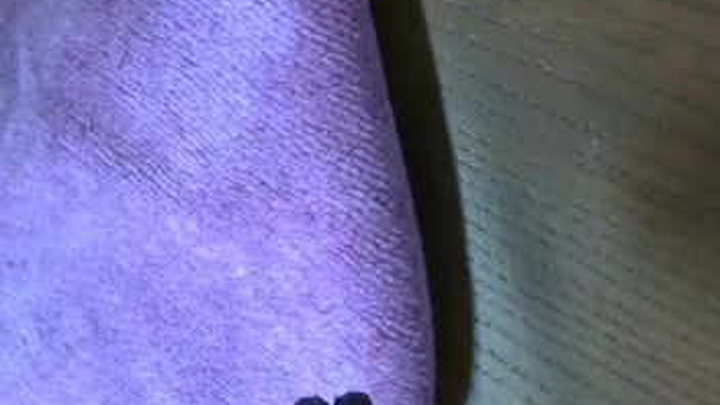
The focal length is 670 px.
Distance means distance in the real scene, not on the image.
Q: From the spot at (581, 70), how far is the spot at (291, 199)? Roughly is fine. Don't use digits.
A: seven centimetres
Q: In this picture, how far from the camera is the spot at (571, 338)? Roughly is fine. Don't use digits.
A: fifteen centimetres
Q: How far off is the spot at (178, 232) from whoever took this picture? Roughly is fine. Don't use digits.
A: eighteen centimetres
